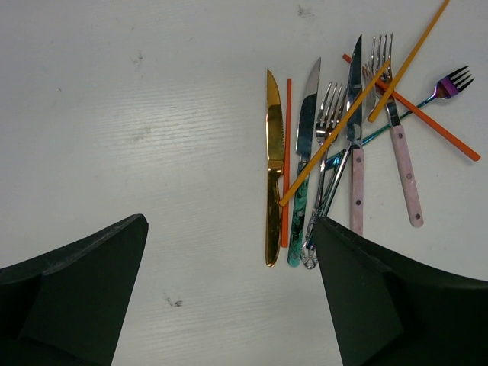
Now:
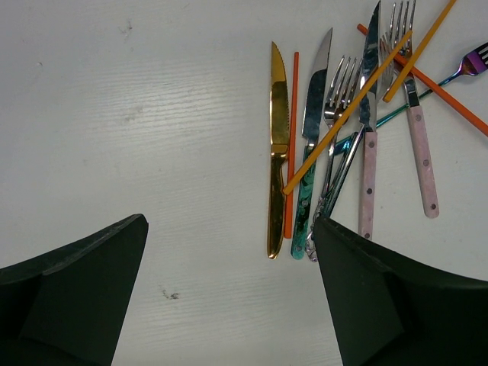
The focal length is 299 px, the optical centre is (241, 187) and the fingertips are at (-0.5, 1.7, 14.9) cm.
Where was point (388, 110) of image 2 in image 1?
[373, 129]
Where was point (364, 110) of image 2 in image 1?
[351, 129]
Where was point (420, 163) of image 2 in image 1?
[404, 177]
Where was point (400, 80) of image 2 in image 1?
[382, 103]
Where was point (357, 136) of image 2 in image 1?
[345, 152]
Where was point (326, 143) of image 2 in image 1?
[317, 158]
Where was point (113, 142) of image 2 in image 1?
[123, 159]
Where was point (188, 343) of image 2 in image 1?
[191, 350]
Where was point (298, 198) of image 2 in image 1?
[293, 209]
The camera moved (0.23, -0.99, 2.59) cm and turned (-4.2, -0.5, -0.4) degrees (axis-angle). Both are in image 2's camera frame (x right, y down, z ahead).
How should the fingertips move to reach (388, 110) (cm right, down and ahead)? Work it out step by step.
In image 1: (373, 129)
Lens distortion: small
Without the rotation = (373, 129) rotated by (4.2, 0.5, 0.4) degrees = (379, 107)
Parallax in x = 379 - 388 = -9 px, too small to triangulate
Depth ≈ 30.2 cm
Right of the camera ≈ 15.0 cm
Down from the camera ≈ -7.9 cm
Offset = (right, down, depth) - fingertips = (15.0, -7.9, 30.2) - (-0.5, 1.7, 14.9) = (15.5, -9.6, 15.3) cm
Would the fingertips close on that exact spot? no
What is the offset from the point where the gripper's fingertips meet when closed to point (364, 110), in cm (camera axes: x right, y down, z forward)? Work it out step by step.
In image 1: (351, 129)
Lens distortion: small
Without the rotation = (351, 129) rotated by (4.2, 0.5, 0.4) degrees = (356, 106)
Parallax in x = 356 - 364 = -8 px, too small to triangulate
Depth ≈ 28.5 cm
Right of the camera ≈ 11.9 cm
Down from the camera ≈ -7.4 cm
Offset = (right, down, depth) - fingertips = (11.9, -7.4, 28.5) - (-0.5, 1.7, 14.9) = (12.4, -9.1, 13.6) cm
Would the fingertips close on that exact spot? no
